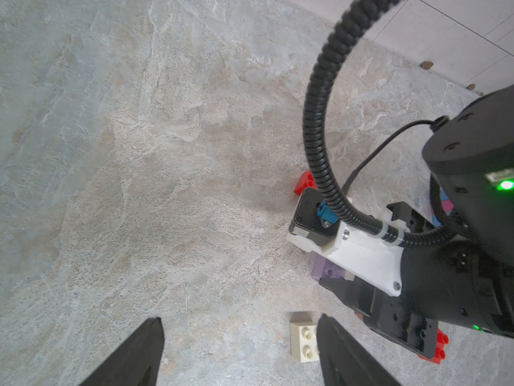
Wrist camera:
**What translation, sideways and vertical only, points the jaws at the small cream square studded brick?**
6.4 centimeters right and 12.8 centimeters down in the tool frame.

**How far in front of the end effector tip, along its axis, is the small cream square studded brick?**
Looks like 7.3 centimeters.

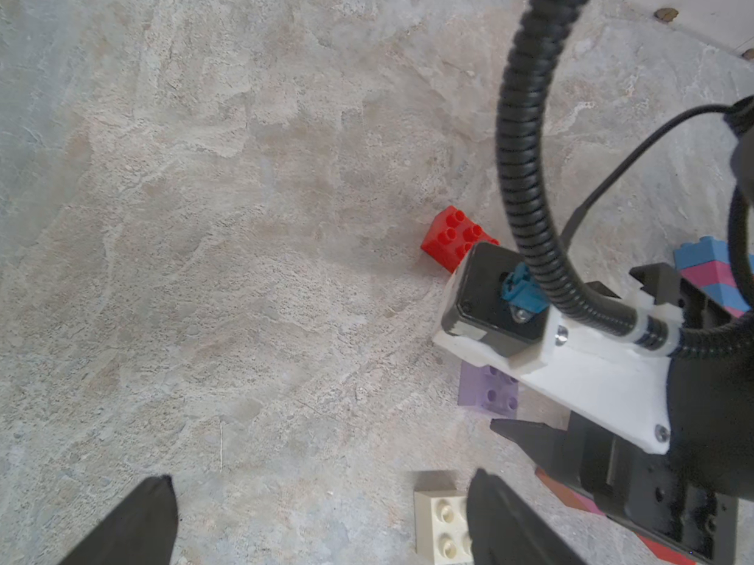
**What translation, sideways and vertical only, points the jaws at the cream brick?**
6.6 centimeters right and 13.3 centimeters down in the tool frame.

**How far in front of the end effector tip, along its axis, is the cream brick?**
Looks like 7.6 centimeters.

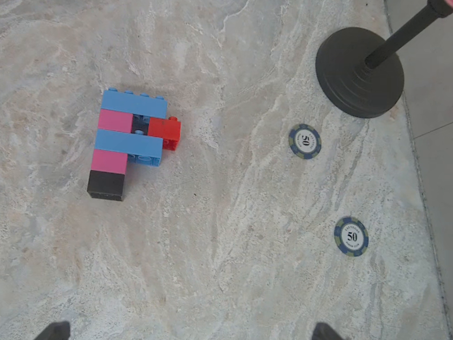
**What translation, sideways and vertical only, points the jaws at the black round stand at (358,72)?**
20.8 centimeters right and 1.4 centimeters up in the tool frame.

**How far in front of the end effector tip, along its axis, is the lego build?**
Looks like 20.5 centimeters.

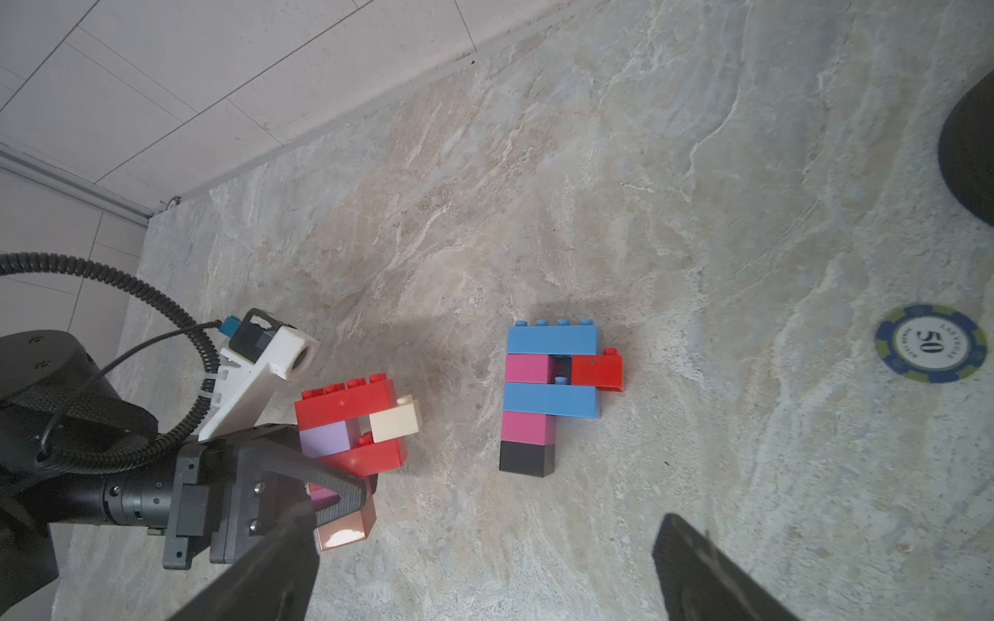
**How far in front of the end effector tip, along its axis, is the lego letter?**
Looks like 13.1 centimeters.

